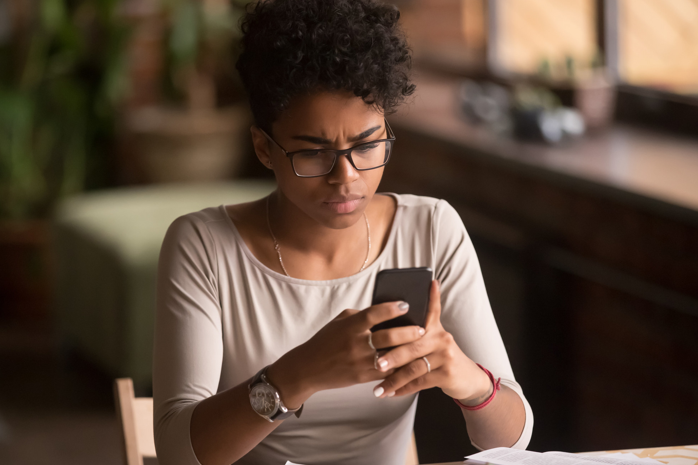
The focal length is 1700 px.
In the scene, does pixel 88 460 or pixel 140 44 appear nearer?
pixel 88 460

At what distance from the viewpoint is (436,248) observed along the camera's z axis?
265cm

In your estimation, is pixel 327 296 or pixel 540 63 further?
pixel 540 63

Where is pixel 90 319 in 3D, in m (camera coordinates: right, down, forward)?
(-0.91, 0.31, 6.00)

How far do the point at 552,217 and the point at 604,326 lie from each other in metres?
0.41

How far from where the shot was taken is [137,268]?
217 inches

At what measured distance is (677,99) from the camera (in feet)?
17.2

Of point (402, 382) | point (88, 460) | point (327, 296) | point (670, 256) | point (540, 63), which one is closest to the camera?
point (402, 382)

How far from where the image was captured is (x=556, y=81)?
5736 millimetres

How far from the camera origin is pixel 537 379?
4737 mm

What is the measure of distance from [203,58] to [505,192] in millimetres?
2984

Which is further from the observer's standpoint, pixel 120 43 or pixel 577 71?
pixel 120 43

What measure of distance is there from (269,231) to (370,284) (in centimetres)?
18

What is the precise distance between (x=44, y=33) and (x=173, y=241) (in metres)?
4.92

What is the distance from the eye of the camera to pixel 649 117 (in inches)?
215

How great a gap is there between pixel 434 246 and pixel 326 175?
39 cm

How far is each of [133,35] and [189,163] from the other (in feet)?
2.04

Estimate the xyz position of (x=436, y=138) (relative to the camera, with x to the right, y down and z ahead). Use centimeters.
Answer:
(29, -32, 573)

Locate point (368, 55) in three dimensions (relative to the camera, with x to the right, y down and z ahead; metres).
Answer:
(0.03, -0.24, 2.28)

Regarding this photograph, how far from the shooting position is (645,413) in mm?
4267

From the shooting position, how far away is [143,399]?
2733 mm

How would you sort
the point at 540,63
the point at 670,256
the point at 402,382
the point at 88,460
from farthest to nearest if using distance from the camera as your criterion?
1. the point at 540,63
2. the point at 88,460
3. the point at 670,256
4. the point at 402,382

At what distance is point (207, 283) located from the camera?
8.24 feet
